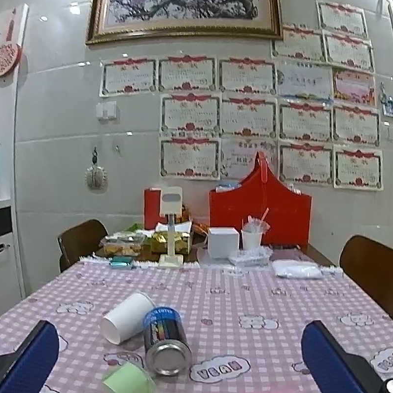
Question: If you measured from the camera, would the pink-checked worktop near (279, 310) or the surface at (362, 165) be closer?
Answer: the pink-checked worktop near (279, 310)

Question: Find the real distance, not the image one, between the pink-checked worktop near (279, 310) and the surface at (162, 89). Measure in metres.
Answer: approximately 1.142 m

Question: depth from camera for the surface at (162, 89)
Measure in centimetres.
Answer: approximately 139.1 cm

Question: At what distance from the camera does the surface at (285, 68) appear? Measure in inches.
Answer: approximately 52.7 in

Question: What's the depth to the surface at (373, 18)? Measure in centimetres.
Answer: approximately 127.0 cm

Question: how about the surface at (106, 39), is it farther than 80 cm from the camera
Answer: yes

